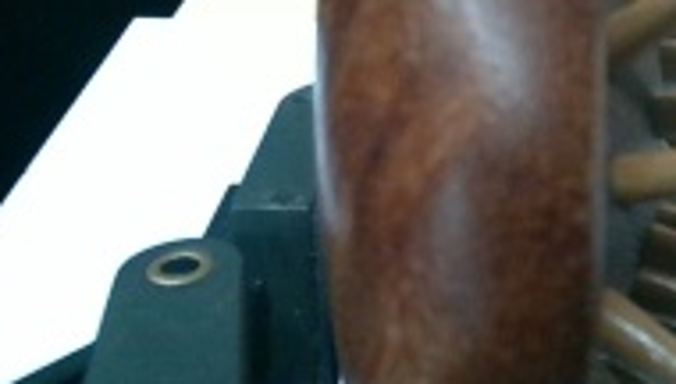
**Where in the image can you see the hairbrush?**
[464, 104]

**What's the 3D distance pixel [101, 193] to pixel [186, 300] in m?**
0.383 metres.

